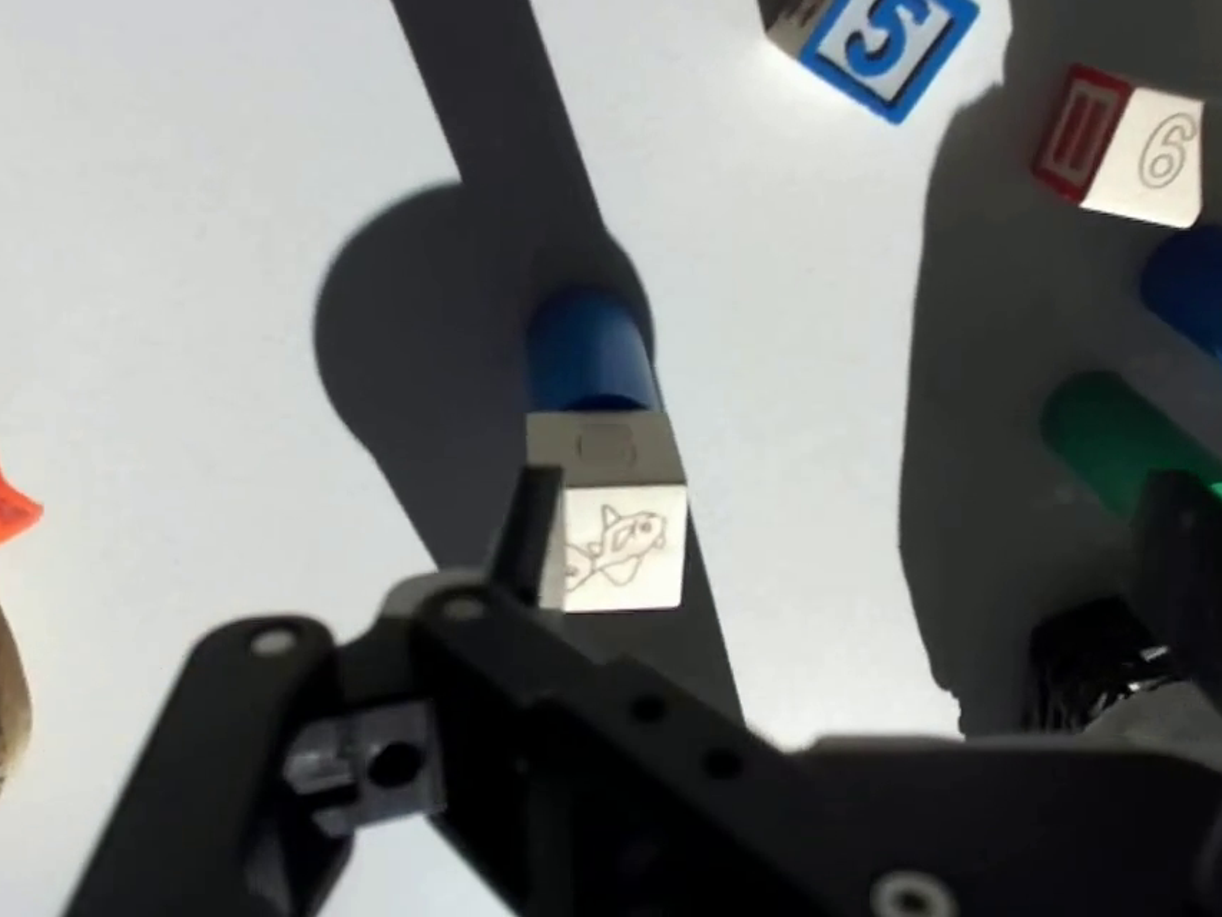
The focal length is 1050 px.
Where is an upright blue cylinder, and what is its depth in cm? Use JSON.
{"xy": [588, 353], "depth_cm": 24.0}
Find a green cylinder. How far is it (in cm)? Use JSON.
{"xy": [1129, 440], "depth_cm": 27.9}
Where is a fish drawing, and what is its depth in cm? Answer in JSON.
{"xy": [625, 543], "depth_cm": 20.3}
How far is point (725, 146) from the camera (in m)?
0.260
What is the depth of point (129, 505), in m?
0.286
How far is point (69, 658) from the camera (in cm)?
30.7
